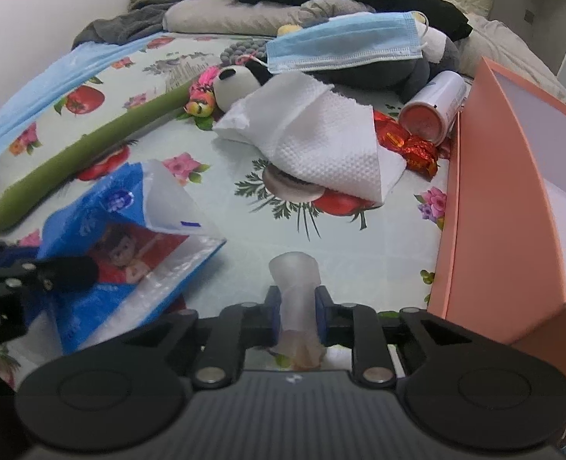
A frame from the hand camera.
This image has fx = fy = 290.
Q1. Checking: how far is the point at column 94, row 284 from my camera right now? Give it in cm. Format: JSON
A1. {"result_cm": 13.8}

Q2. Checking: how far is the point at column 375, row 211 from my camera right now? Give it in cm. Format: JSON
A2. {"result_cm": 23.1}

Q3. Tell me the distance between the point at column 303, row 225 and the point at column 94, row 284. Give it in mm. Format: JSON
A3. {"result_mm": 154}

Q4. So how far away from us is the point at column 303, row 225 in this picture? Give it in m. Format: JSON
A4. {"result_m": 0.220}

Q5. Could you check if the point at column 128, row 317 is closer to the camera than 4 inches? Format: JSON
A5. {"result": false}

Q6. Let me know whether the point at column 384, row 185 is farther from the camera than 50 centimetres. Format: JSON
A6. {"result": false}

